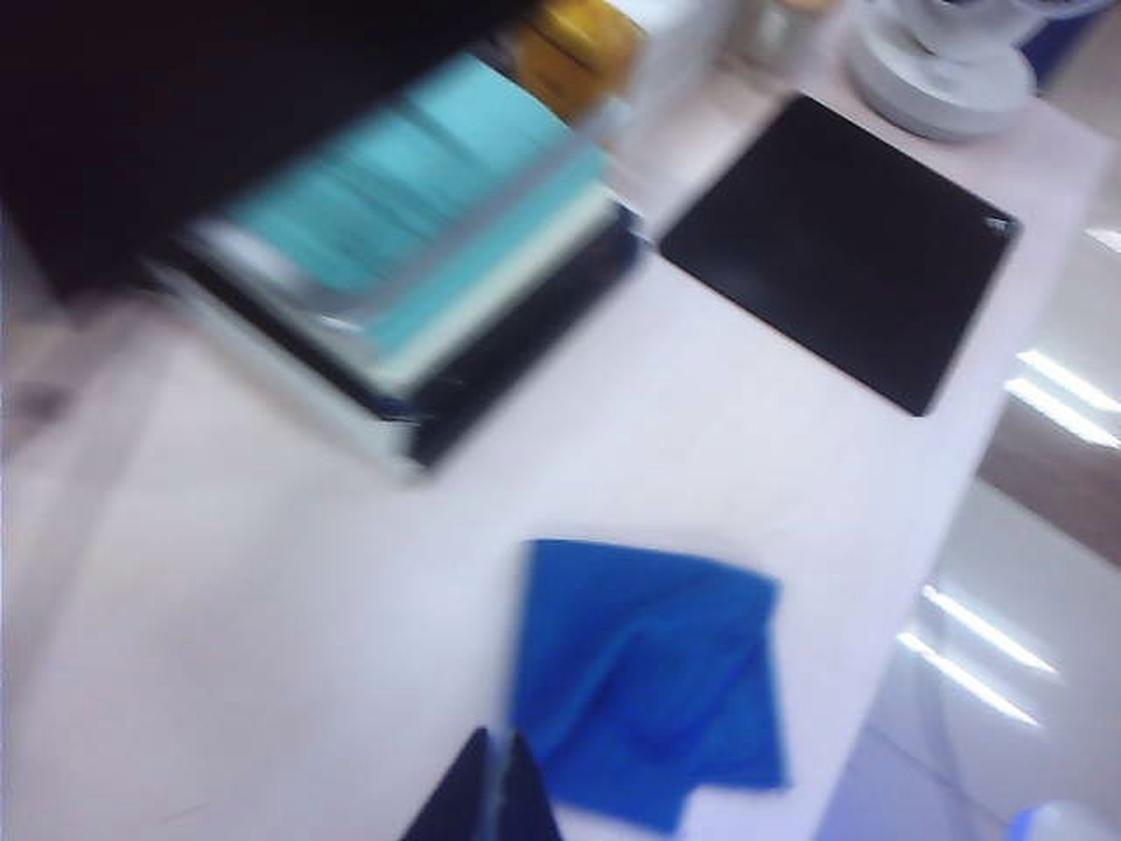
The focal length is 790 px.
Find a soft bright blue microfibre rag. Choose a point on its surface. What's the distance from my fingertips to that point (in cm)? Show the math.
Where the fingertips would meet: at (497, 741), depth ~ 9.5 cm
Soft bright blue microfibre rag: at (643, 682), depth ~ 47.6 cm
Ahead = object depth - fingertip depth = 47.6 - 9.5 = 38.1 cm
Right of the fingertips ~ 5.0 cm
Down from the fingertips ~ 11.8 cm
Distance = sqrt(ahead**2 + right**2 + down**2) = sqrt(38.1**2 + 5.0**2 + 11.8**2) = 40.2 cm
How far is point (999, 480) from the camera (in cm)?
169.0
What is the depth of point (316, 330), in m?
0.50
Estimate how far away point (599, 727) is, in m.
0.47
